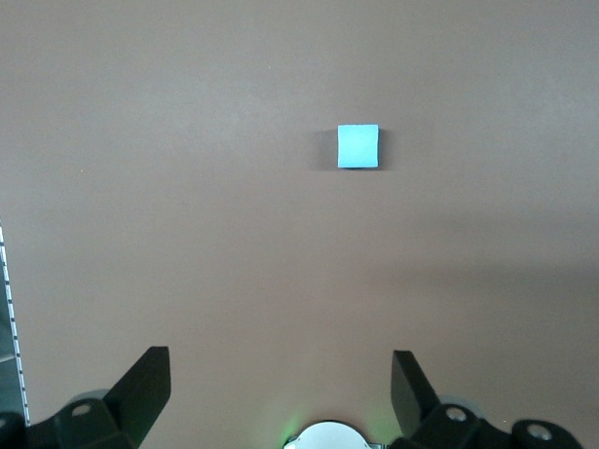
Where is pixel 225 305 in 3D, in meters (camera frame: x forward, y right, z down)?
(0.693, -0.136, 0.149)

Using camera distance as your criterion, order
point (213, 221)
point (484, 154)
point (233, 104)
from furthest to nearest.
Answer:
point (213, 221) → point (233, 104) → point (484, 154)

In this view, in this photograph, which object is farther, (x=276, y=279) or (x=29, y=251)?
(x=29, y=251)

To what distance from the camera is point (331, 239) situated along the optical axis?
2.110ft

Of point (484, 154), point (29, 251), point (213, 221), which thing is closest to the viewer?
point (484, 154)

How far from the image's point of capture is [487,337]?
0.636 meters

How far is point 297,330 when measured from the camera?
2.236 ft

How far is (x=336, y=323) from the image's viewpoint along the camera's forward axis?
669 mm

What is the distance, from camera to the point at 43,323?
2.477 feet

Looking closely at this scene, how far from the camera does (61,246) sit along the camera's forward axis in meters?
0.718

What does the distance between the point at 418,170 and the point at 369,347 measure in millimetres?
319

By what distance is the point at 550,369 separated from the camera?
63.0 centimetres

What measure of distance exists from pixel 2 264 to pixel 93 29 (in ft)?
1.584

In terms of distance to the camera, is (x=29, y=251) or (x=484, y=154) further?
(x=29, y=251)

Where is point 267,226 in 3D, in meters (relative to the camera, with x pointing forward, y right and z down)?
(0.655, -0.055, 0.004)

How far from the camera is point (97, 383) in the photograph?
2.505 ft

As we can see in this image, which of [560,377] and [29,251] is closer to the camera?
[560,377]

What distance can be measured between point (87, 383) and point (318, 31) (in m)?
0.798

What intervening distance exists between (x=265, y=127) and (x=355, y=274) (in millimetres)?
291

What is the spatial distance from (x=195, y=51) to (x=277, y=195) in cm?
27.0

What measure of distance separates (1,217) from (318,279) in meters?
0.617

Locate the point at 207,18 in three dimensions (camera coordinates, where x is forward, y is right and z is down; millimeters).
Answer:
(607, -147, -331)

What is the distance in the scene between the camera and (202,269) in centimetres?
68.6
